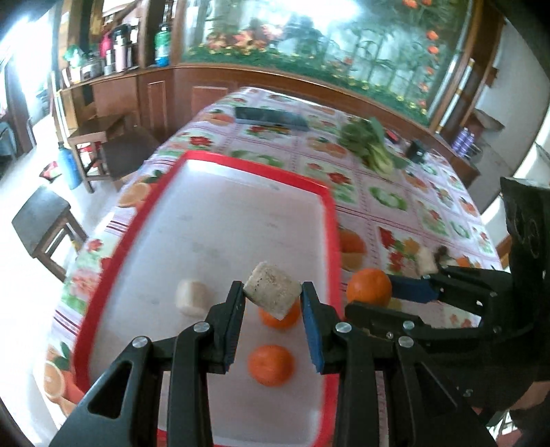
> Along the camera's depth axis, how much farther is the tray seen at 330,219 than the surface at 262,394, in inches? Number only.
4.2
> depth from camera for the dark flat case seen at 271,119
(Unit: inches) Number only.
15.9
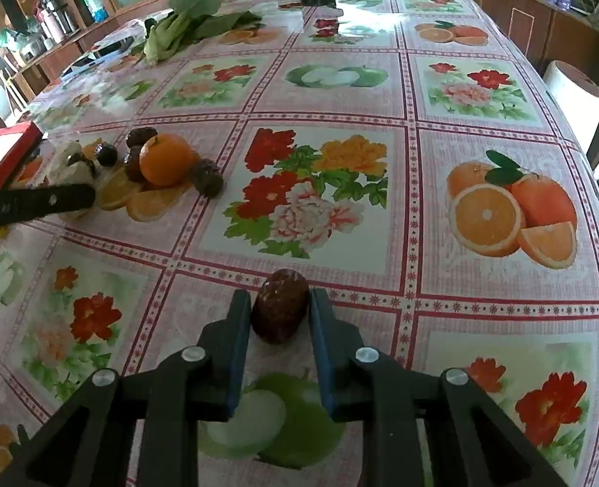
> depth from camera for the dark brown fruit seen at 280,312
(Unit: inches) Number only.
4.4
